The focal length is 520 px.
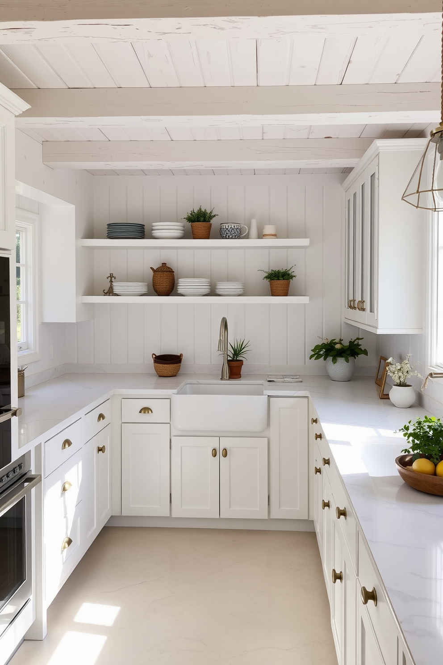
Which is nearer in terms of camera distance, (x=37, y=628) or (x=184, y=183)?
(x=37, y=628)

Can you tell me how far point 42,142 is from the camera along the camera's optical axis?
2.93m

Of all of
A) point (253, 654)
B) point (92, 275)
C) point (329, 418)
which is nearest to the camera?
point (253, 654)

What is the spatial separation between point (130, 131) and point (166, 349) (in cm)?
166

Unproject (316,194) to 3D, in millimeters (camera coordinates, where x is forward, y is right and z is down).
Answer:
(3781, 687, -1001)

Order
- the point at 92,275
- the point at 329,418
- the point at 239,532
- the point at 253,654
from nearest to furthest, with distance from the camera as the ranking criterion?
the point at 253,654 < the point at 329,418 < the point at 239,532 < the point at 92,275

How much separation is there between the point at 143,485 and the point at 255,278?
64.8 inches

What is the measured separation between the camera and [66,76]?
6.82 ft

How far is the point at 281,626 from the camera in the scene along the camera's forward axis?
92.3 inches

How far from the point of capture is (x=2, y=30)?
153 cm

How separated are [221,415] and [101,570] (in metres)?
1.08

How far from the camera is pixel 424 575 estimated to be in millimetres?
1133

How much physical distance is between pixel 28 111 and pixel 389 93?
59.5 inches

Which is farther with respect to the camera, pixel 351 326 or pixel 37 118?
pixel 351 326

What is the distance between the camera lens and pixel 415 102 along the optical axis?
2119 millimetres

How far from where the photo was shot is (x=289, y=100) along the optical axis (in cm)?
216

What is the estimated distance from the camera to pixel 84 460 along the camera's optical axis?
278cm

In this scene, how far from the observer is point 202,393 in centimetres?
365

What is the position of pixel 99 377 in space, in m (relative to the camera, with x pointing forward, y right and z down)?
(3.72, -0.87, 0.32)

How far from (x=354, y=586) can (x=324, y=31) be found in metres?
1.65

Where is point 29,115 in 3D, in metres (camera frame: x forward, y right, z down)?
(2.23, -0.82, -0.93)

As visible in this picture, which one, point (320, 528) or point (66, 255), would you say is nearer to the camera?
point (320, 528)

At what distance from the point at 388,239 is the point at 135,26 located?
1625 mm
